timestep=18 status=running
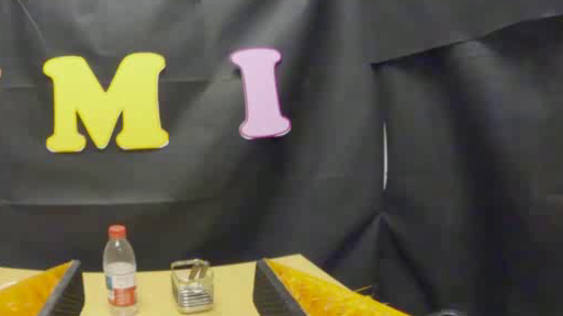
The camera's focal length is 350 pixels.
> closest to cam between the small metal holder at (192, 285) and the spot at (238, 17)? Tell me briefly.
Closer: the small metal holder at (192, 285)
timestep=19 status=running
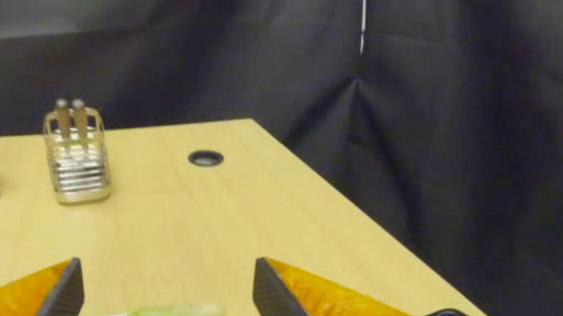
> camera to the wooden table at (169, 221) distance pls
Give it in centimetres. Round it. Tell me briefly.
Close to 39 cm.
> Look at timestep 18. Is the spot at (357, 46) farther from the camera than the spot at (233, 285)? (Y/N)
Y
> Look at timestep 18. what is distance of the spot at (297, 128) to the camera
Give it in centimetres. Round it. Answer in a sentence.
I'd estimate 111 cm.
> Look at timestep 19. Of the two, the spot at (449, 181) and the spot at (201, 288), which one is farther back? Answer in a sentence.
I think the spot at (449, 181).
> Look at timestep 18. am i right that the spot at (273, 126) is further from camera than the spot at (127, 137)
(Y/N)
Y
